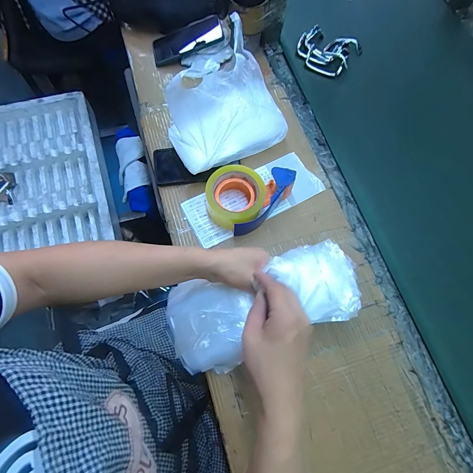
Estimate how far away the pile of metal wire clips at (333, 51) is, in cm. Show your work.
Edge pixels: (300, 35), (360, 55)
Real size ~ 14.9 cm
Size in the image = sqrt((360 - 300)**2 + (55 - 35)**2) = 63 px
Focal length ~ 280 px
Distance = focal length * real size / size in the image = 280 * 14.9 / 63 = 66.2 cm
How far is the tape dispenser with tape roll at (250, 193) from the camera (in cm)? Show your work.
Edge pixels: (205, 190), (291, 190)
Real size ~ 15.6 cm
Size in the image = 291 - 205 = 86 px
Distance = focal length * real size / size in the image = 280 * 15.6 / 86 = 50.8 cm
